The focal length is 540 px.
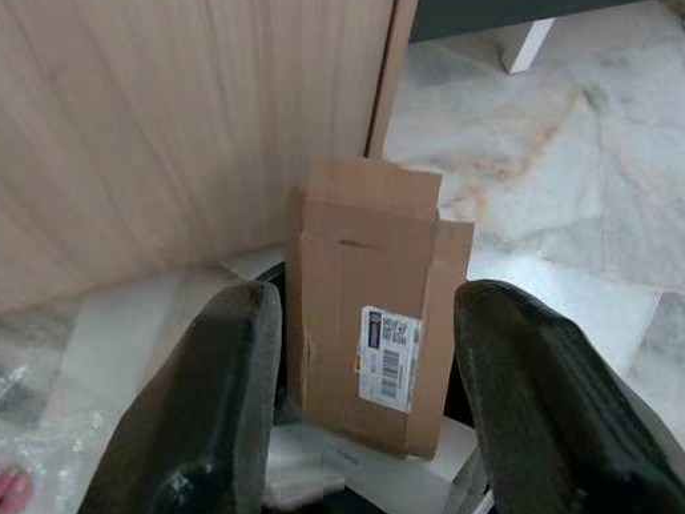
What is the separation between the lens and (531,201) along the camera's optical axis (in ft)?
2.778

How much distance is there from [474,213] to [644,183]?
295 millimetres

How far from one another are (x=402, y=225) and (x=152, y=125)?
0.718 feet

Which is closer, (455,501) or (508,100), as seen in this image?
(455,501)

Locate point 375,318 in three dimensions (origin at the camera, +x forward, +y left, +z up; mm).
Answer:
(446, -27, -51)

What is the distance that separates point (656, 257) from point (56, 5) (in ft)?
2.761

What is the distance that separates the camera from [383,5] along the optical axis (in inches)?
16.20

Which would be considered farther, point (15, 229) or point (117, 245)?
point (117, 245)

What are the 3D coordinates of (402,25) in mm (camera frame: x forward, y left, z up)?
(431, -47, 184)

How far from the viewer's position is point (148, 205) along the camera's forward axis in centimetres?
54.3

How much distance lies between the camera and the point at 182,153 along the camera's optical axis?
1.592ft

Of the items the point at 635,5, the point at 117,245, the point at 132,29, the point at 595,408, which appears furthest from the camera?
the point at 635,5

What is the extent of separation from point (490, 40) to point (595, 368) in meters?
0.995

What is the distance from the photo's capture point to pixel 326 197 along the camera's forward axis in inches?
16.81

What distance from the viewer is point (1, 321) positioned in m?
0.700

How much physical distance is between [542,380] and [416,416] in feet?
1.406

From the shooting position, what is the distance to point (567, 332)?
0.239 feet

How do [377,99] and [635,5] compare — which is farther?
[635,5]

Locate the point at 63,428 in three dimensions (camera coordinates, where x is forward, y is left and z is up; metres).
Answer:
(0.657, 0.347, -0.213)

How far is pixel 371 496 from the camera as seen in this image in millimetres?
492

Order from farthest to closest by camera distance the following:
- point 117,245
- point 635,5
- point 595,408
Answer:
point 635,5 > point 117,245 > point 595,408

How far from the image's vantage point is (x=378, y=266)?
1.410 ft

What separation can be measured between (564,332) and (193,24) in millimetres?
358
